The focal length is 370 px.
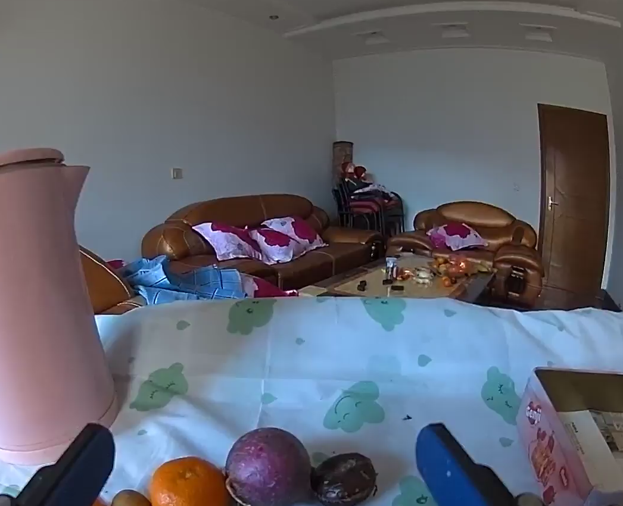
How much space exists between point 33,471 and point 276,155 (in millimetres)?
3779

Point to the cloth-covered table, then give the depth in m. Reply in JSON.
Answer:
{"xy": [333, 356], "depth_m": 0.323}

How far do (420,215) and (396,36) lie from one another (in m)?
2.167

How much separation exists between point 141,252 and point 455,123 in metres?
3.671

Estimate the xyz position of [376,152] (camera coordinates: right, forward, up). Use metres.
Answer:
(0.840, 4.526, 1.302)

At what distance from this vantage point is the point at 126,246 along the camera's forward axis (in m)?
2.419

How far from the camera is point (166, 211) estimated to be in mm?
2698

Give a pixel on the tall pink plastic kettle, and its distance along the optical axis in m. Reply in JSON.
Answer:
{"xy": [18, 302], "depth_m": 0.182}

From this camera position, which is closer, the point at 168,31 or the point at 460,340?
the point at 460,340

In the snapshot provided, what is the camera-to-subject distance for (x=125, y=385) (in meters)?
0.296

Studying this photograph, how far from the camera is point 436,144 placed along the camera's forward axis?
410.8 centimetres

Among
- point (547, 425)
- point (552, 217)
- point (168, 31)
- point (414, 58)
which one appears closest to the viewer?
point (547, 425)

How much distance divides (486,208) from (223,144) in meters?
2.733

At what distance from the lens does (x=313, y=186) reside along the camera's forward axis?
4.319 m

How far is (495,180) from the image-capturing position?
381.5cm

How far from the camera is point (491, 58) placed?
11.711 ft

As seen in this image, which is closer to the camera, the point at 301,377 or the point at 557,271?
the point at 301,377

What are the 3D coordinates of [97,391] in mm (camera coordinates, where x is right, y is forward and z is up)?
(-169, 237, -105)

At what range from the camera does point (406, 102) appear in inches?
165.97
